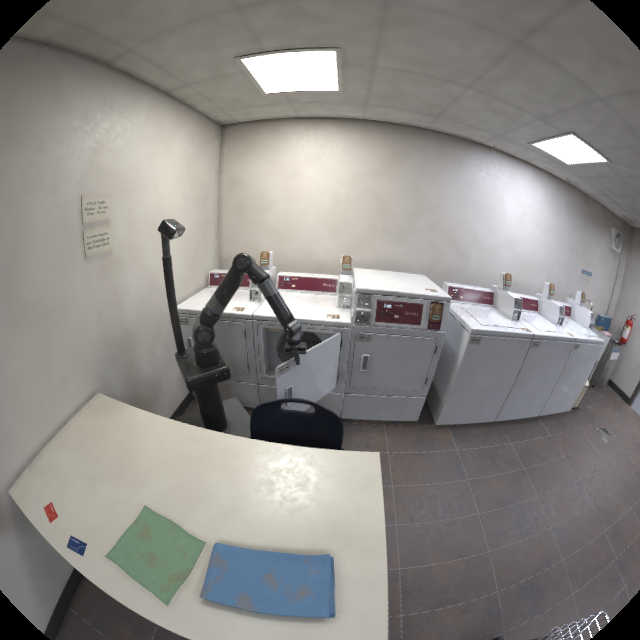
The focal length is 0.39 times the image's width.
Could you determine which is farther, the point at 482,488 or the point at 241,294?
the point at 241,294

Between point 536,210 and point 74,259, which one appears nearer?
point 74,259

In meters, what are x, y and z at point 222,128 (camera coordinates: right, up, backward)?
(-0.989, 1.943, -1.910)

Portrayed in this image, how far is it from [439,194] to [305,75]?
5.233ft

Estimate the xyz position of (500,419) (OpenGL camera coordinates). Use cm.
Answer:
(172.9, -95.3, -185.5)

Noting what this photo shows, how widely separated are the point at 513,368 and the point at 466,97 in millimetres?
2088

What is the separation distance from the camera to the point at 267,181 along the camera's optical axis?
212.7 cm

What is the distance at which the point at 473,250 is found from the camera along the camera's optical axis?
218.4 centimetres

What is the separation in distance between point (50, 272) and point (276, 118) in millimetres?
2245

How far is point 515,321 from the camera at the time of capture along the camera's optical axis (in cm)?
171.1

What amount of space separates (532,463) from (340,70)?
3257 mm

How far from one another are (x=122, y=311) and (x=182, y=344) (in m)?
0.461

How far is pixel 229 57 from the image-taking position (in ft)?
2.621

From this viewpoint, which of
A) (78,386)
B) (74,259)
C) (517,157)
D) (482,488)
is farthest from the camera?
(517,157)

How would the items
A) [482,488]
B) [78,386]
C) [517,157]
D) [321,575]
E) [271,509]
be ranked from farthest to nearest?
[517,157] → [482,488] → [78,386] → [271,509] → [321,575]

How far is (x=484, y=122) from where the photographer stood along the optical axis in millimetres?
1279

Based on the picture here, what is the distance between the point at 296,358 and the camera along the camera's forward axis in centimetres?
132.7

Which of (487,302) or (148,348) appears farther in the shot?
(487,302)

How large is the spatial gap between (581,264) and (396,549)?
3.793m

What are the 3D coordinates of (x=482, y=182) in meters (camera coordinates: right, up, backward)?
(1.625, 1.375, -1.895)

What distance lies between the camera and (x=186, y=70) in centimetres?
82.8

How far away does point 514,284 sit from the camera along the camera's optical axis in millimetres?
2253

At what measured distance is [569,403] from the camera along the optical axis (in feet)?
5.721
